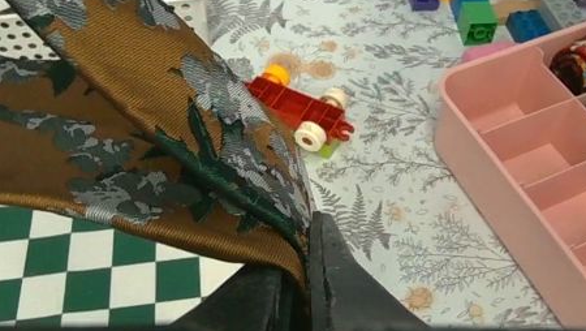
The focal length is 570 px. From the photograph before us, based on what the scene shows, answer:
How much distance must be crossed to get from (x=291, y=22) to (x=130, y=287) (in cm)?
35.2

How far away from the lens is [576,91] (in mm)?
523

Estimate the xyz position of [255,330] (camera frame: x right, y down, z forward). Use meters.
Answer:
(-0.005, 0.022, 0.075)

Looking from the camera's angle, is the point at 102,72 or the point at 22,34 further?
the point at 22,34

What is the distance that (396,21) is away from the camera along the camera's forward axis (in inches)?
25.85

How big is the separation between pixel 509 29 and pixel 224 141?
23.89 inches

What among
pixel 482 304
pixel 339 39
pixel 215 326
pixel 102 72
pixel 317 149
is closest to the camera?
pixel 215 326

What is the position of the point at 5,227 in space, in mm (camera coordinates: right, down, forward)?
(-255, 55, 506)

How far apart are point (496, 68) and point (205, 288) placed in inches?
12.81

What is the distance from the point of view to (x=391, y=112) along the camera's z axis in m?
0.576

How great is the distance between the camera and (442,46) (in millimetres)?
632

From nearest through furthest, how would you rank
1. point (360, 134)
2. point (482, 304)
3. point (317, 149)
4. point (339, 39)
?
point (482, 304) < point (317, 149) < point (360, 134) < point (339, 39)

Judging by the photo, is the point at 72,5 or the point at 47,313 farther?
the point at 47,313

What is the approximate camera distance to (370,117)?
0.572 m

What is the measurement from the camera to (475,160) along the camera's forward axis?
46.6 cm

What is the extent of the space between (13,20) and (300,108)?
29.4 cm

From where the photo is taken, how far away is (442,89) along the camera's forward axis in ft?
1.573

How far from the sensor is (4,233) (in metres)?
0.501

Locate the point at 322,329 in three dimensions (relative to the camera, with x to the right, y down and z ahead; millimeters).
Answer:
(4, 22, 77)

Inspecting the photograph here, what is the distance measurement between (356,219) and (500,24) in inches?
12.53

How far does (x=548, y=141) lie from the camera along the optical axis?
534 millimetres

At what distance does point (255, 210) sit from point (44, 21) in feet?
0.167
